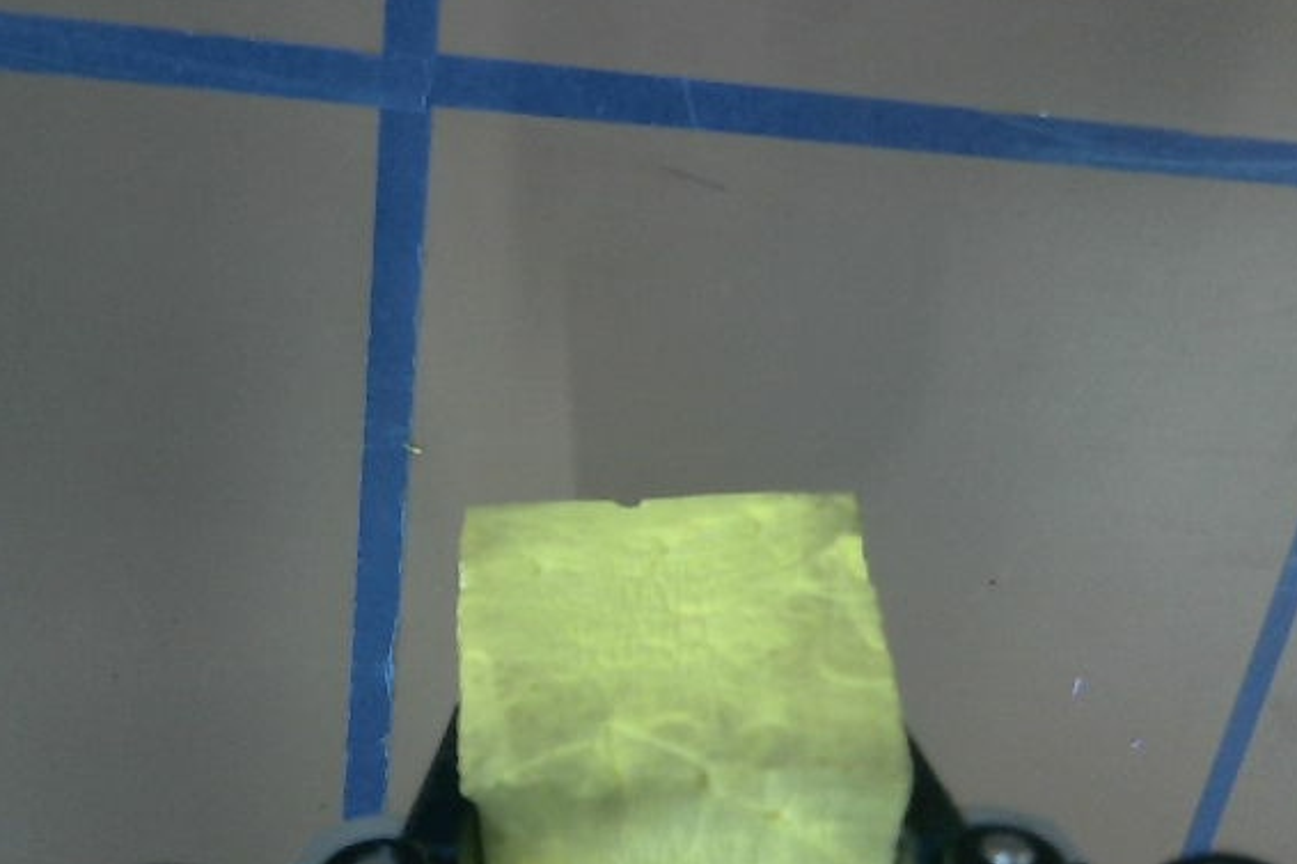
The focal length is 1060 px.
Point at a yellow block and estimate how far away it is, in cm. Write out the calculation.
Position in the image: (686, 748)
Endpoints: (461, 708), (899, 708)
Apparent size = 899 - 461 = 438 px
Physical size ≈ 5.2 cm
Distance = focal length · physical size / apparent size = 1060 · 5.2 / 438 = 12.6 cm
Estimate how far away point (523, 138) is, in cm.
20.7
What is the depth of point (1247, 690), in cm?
29.4
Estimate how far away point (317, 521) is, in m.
0.23
